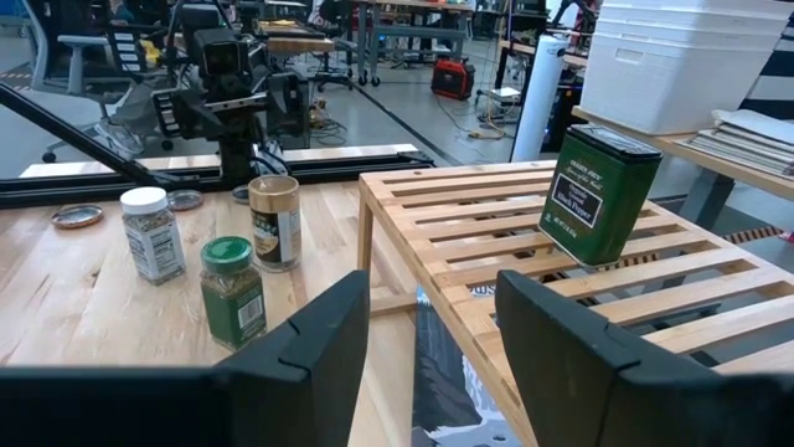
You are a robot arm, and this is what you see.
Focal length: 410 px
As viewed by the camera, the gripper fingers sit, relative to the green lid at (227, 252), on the right.
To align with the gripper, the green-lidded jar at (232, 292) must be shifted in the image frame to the right.
